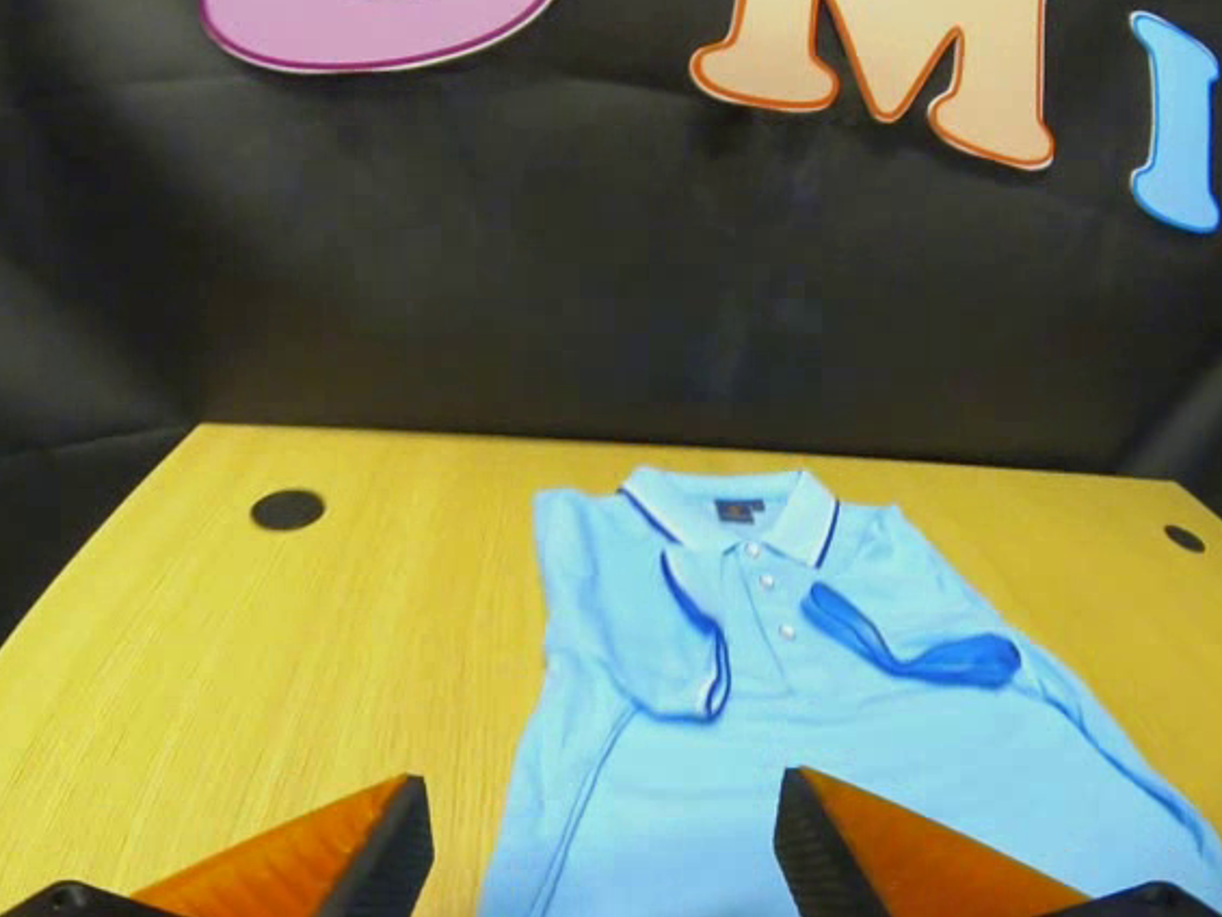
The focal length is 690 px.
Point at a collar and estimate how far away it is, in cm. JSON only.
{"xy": [675, 496], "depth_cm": 46.2}
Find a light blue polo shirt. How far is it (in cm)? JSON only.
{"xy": [898, 680], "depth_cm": 33.4}
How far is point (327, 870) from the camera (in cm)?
9.7
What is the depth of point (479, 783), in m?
0.265
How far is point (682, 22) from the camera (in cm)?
36.9
